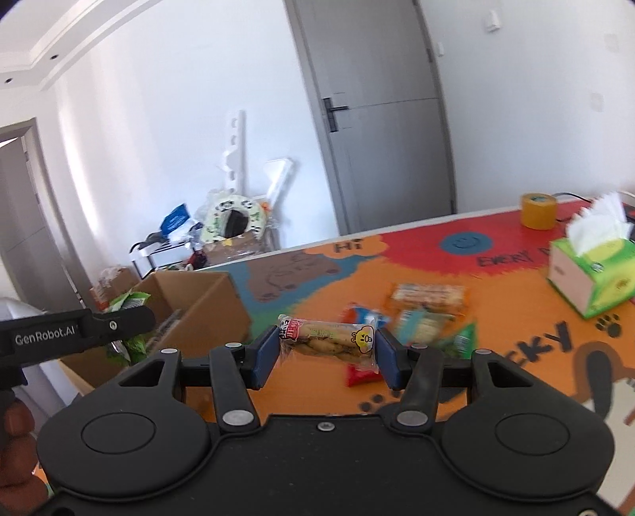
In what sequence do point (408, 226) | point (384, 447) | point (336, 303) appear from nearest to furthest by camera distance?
point (384, 447), point (336, 303), point (408, 226)

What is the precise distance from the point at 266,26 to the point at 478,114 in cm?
138.5

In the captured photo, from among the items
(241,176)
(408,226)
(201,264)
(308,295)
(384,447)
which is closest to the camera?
(384,447)

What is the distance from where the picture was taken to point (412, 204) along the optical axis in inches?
76.16

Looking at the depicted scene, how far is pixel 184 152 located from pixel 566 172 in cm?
211.5

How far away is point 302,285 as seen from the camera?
1.515 feet

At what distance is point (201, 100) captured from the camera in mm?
1630

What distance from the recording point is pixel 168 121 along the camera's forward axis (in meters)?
1.682

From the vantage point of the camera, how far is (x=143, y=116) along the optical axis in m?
1.655

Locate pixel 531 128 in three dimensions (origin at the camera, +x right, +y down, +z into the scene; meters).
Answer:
(0.766, -0.499, 0.825)

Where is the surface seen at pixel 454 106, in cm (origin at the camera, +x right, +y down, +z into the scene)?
(76.7, -92.8, 146.8)

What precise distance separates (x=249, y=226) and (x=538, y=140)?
1543 mm

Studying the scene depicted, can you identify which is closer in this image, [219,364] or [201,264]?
[219,364]

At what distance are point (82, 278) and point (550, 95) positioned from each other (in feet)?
11.145

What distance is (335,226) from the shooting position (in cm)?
201.5

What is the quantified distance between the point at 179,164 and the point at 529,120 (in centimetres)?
204.8

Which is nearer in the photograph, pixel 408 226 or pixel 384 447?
pixel 384 447

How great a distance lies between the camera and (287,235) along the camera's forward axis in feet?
6.719

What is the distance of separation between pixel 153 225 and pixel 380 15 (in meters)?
2.211

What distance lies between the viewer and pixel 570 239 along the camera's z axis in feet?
0.844

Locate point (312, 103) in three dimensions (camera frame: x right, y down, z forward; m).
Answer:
(-0.081, -0.986, 1.658)

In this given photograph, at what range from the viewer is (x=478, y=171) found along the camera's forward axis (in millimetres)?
1424

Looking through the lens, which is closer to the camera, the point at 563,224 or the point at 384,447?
the point at 384,447
